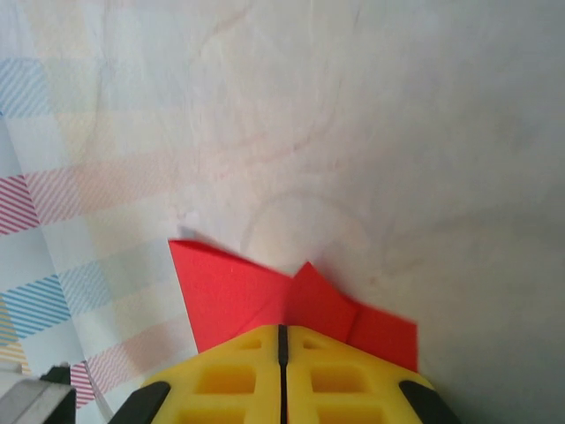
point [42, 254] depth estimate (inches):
22
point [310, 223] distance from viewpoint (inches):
3
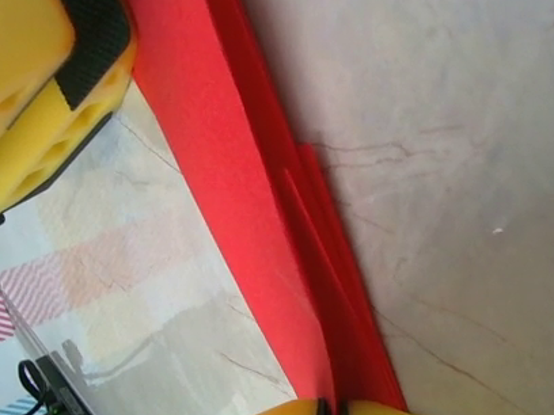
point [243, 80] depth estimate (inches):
3
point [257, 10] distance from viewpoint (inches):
3
